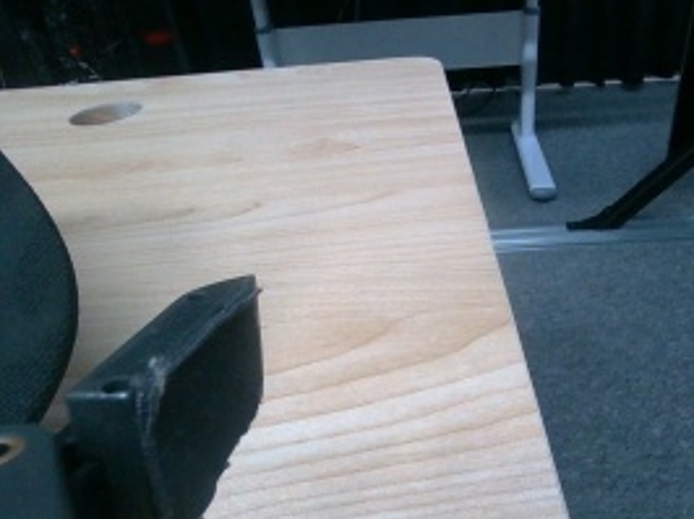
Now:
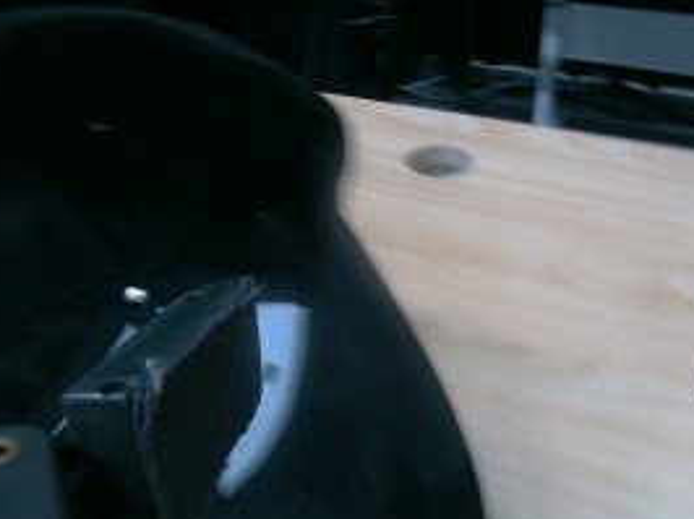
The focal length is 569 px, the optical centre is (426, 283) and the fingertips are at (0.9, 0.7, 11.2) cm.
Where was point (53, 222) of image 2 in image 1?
out of view
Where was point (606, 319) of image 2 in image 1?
[273, 172]
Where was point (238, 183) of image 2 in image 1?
out of view
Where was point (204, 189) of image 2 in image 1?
out of view
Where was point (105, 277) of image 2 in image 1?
out of view
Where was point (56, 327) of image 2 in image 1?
out of view
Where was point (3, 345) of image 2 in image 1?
out of view
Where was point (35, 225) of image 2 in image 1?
out of view
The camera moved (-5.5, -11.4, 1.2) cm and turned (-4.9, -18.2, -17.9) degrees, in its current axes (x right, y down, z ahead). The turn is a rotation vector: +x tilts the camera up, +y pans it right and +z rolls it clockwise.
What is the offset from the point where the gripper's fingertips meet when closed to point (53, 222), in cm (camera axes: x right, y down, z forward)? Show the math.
Same point in image 1: out of view, so can't triangulate
Depth: about 23.1 cm
Right of the camera: about -15.3 cm
Down from the camera: about -2.5 cm
Offset = (right, down, depth) - fingertips = (-15.3, -2.5, 23.1) - (0.9, 0.7, 11.2) = (-16.2, -3.2, 11.9) cm
Between the fingers? no
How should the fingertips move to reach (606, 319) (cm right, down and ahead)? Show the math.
Same point in image 1: (273, 172)
Lens distortion: small
Corrected for the turn = (273, 172) rotated by (4.9, 18.2, 17.9) degrees = (502, 110)
Shift in y = 110 - 319 = -209 px
Pixels from centre = 110 - 283 = -173 px
Depth = (focal length * move down - pixels from centre * move ahead) / shift = (569 * (-11.4) - (-173) * 1.2) / (-209) = (-6486.6 - (-207.6)) / (-209) = -6279 / (-209) = 30.0 cm
Right of the camera = (x - centre x) * depth / focal length = (606 - 426) * 30.0 / 569 = 9.5 cm
Down from the camera = (y - centre y) * depth / focal length = (319 - 283) * 30.0 / 569 = 1.9 cm
Offset = (right, down, depth) - fingertips = (9.5, 1.9, 30.0) - (0.9, 0.7, 11.2) = (8.6, 1.2, 18.8) cm
Between the fingers? no
